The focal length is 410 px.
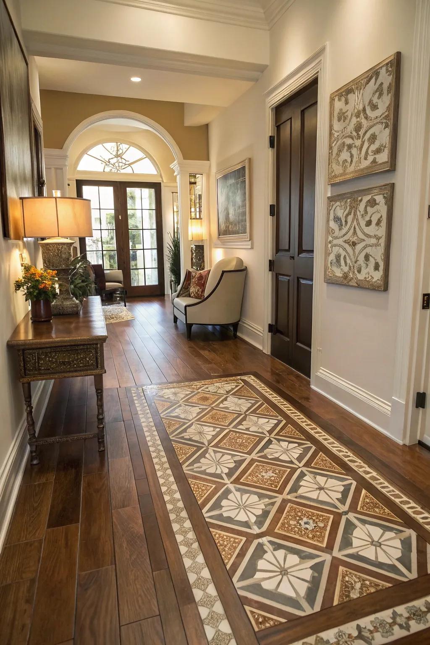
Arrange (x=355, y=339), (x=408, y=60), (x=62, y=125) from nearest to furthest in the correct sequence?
(x=408, y=60) → (x=355, y=339) → (x=62, y=125)

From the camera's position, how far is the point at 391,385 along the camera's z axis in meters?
2.47

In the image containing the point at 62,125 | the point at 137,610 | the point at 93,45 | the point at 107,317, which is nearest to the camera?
the point at 137,610

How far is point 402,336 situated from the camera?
92.0 inches

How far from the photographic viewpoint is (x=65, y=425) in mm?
2777

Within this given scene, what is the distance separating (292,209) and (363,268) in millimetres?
1311

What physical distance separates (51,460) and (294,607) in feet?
5.09

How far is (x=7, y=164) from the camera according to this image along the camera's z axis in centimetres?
216

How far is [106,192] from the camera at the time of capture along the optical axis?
27.8 ft

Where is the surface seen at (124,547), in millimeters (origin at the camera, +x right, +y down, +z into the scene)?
(-357, 894, 1634)

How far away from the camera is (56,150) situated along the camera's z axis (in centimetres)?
546

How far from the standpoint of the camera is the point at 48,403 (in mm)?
3188

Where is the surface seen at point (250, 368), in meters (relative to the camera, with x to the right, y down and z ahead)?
(0.33, 0.44, 3.91)

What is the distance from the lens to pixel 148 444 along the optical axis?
247 cm

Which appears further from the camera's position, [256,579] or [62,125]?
[62,125]

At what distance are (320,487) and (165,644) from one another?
103 centimetres

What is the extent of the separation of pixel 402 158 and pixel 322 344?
1438 millimetres

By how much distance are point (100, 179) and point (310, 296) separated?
6367mm

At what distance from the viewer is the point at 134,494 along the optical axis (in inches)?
77.9

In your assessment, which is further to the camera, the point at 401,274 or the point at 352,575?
the point at 401,274

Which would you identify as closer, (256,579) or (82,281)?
(256,579)

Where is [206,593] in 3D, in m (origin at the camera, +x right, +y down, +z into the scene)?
(-0.03, 0.93, 1.41)

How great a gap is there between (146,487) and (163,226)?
7.40 meters
